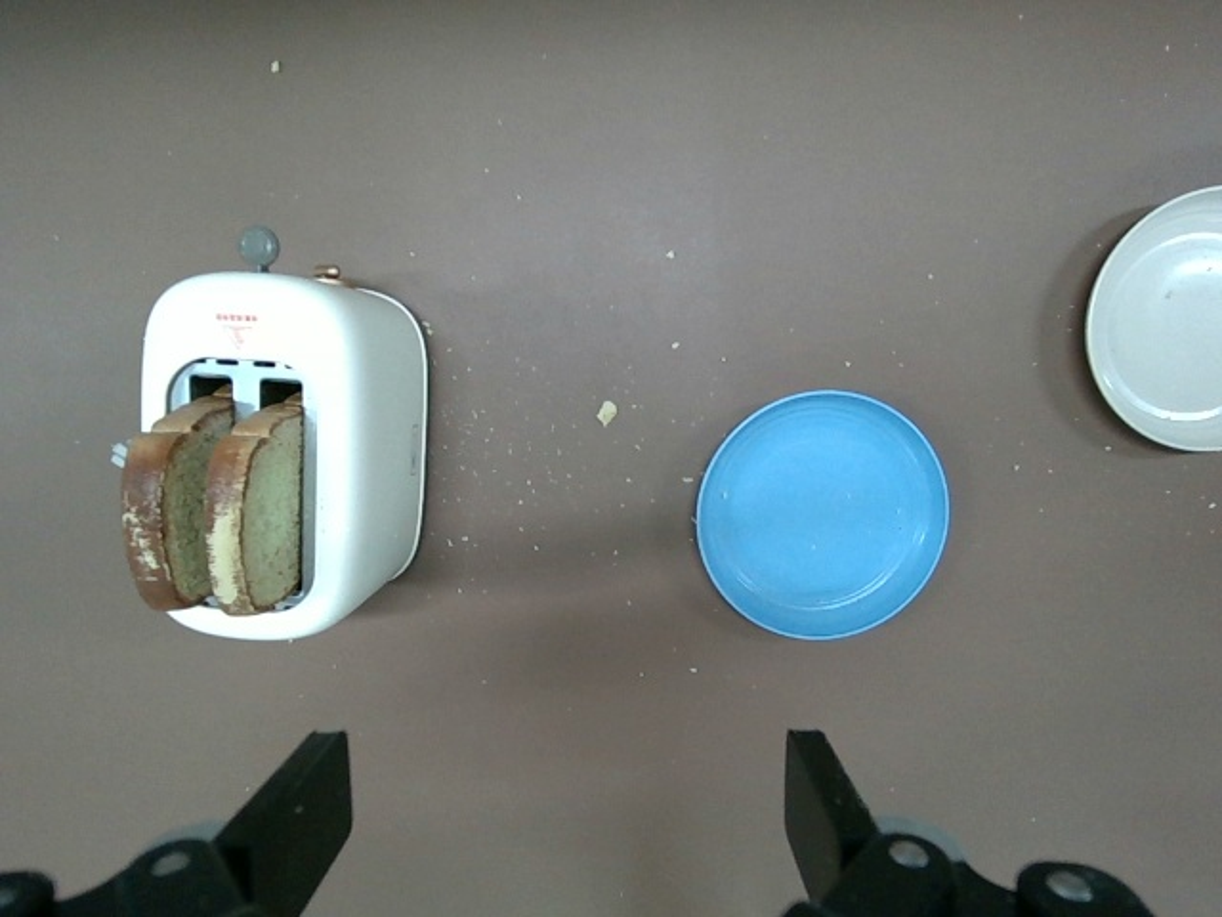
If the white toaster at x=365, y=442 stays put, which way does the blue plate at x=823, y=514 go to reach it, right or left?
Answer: left
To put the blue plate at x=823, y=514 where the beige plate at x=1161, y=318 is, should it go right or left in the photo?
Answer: right
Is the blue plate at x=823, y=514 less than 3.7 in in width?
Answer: No.
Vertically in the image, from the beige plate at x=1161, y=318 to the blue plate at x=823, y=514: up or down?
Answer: down
